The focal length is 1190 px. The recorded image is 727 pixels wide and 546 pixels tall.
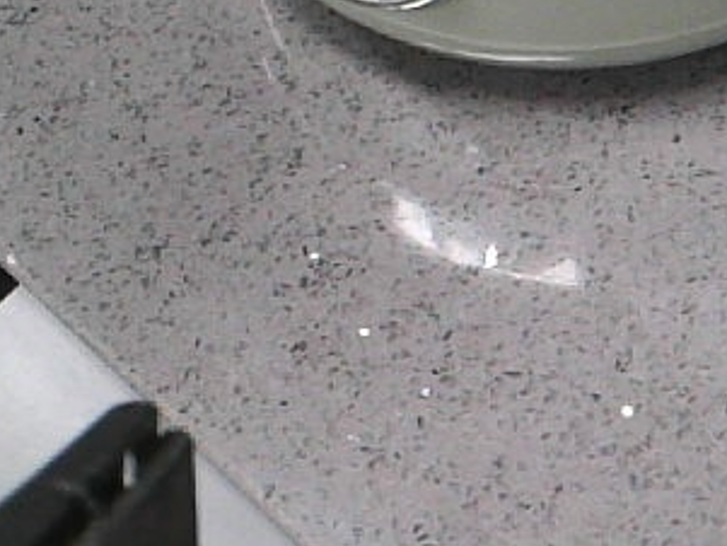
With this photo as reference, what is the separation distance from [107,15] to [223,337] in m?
0.125

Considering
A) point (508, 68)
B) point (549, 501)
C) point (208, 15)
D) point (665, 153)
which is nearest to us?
point (549, 501)

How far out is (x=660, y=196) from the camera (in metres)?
0.330

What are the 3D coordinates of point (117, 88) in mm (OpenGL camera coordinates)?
(-77, 58, -378)

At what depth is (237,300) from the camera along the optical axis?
339 mm

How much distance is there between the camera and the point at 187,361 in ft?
1.093

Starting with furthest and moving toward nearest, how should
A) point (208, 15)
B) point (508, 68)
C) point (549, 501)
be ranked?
point (208, 15) → point (508, 68) → point (549, 501)

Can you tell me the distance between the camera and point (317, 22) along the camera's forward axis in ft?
1.236

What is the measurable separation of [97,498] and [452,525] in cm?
21.3

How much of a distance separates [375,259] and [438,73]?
65 millimetres

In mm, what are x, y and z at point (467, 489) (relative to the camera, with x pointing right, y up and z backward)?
(26, -54, -305)

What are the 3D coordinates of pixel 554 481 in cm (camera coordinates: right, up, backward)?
(4.8, -5.2, -30.2)

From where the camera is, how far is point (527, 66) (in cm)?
32.4

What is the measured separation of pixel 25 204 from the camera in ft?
1.195

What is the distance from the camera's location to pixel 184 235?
351 mm

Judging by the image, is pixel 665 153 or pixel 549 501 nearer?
pixel 549 501

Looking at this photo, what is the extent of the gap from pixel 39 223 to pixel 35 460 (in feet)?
0.234

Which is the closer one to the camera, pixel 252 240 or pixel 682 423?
pixel 682 423

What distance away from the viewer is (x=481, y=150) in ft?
1.134

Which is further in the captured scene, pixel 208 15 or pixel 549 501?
pixel 208 15

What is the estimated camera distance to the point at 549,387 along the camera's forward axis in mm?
312

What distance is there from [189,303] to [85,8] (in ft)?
0.385

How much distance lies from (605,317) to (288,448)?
0.295 ft
